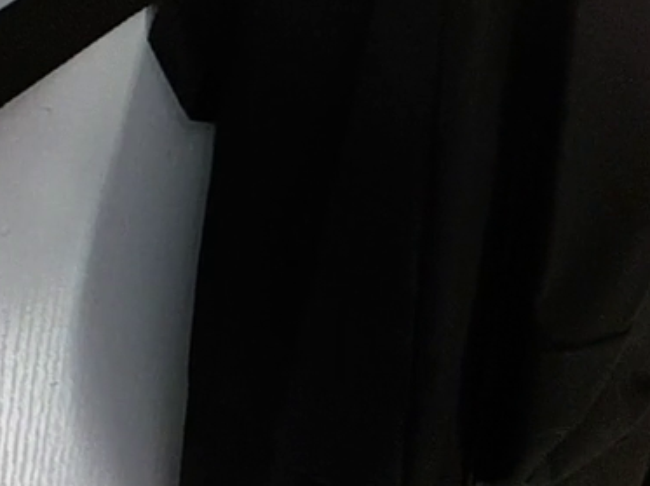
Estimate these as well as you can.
In camera coordinates, point (333, 377) has a depth of 12.6 cm.
Measured point to point, point (333, 377) and point (148, 371) are 9.7 cm apart.
In this image, point (262, 25) is behind point (553, 159) by roughly 4.7 cm.
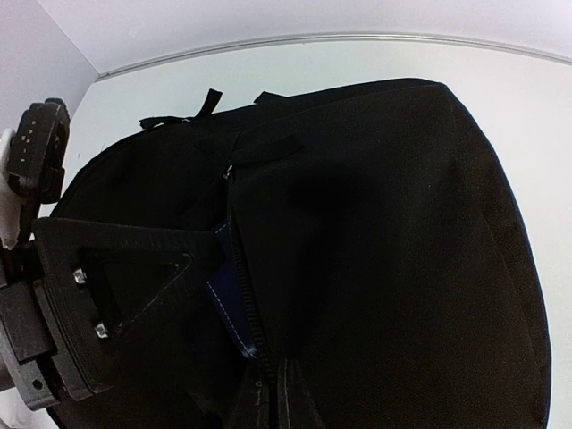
In camera coordinates, point (121, 117) has a depth of 46.7 cm.
Measured point to point, point (459, 384) and point (489, 262) are 7.3 cm apart.
In this image, point (439, 131) is behind point (63, 271) by roughly 10.4 cm.
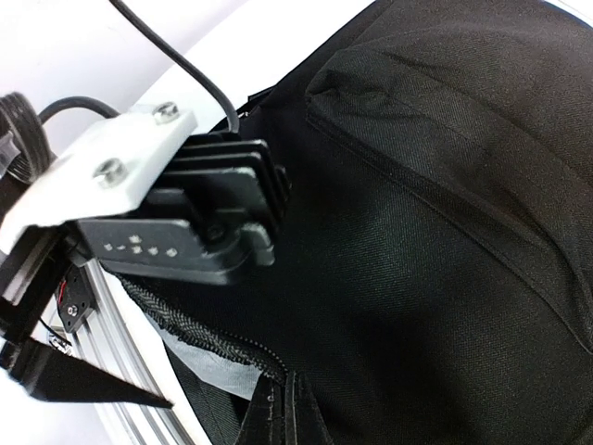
In camera coordinates, point (288, 62) has a depth of 36.3 cm.
Measured point to point, point (288, 62) and the toothed zipper at (181, 326) are 35.7 cm apart.
In this image, point (324, 110) is behind the toothed zipper at (181, 326) by roughly 8.2 cm.
